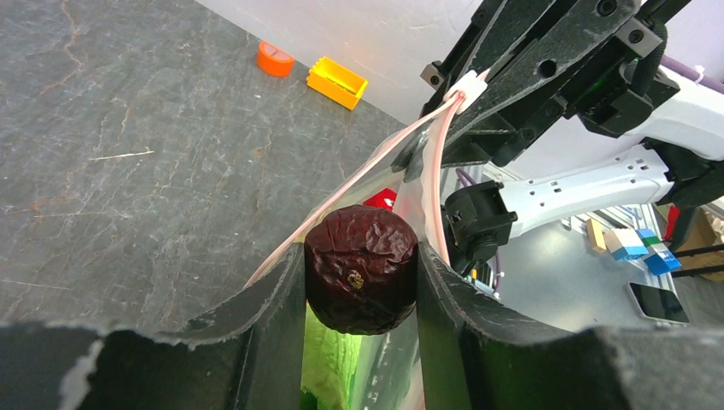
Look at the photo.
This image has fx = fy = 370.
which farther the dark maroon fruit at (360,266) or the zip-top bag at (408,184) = The zip-top bag.
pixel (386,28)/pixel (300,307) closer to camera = Pixel (300,307).
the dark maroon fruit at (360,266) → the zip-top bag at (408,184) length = 5 cm.
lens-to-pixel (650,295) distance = 73 cm.
